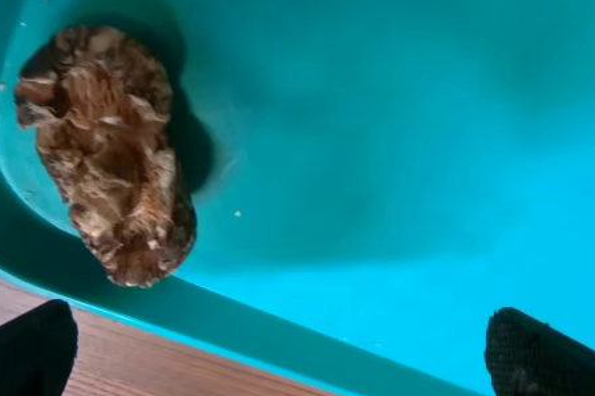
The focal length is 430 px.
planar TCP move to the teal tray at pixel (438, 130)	Right 4.8 centimetres, up 2.6 centimetres
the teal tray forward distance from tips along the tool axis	5.3 centimetres
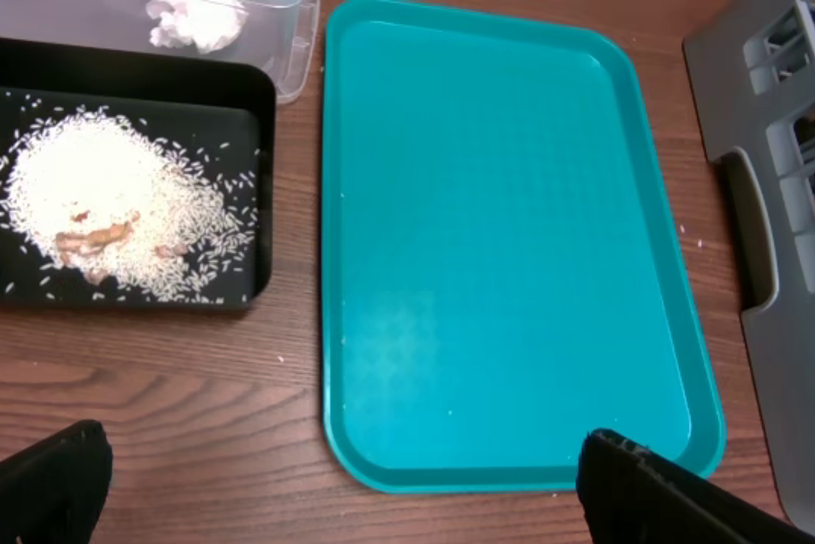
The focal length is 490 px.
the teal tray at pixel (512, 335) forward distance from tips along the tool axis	24.5 centimetres
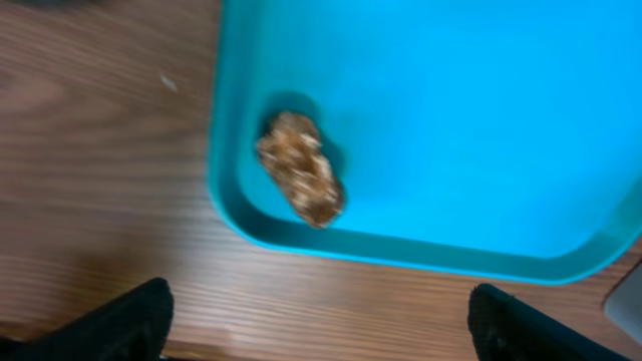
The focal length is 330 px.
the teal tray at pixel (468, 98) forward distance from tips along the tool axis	12.2 centimetres
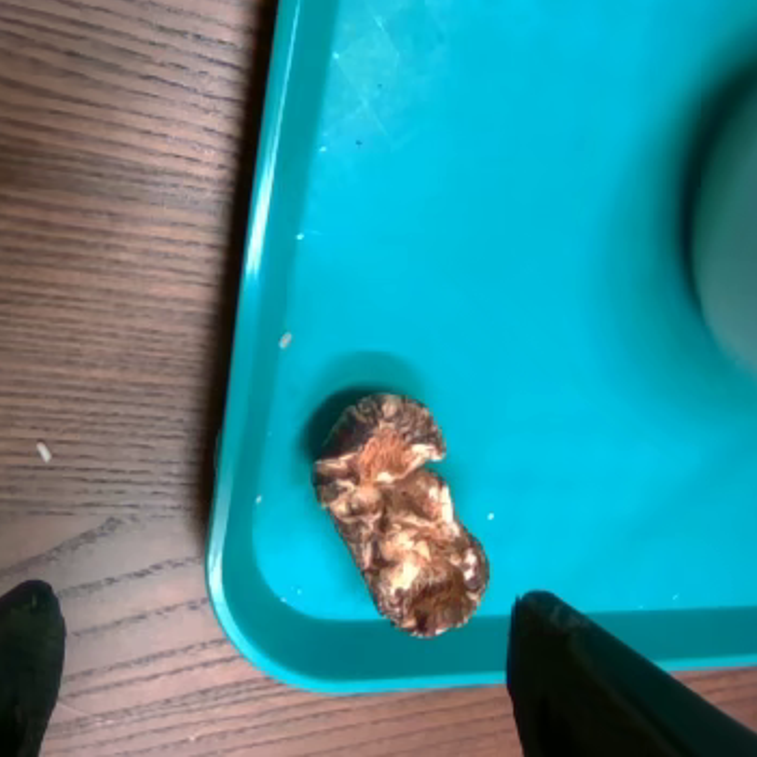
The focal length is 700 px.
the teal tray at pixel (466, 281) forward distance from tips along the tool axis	11.3 centimetres
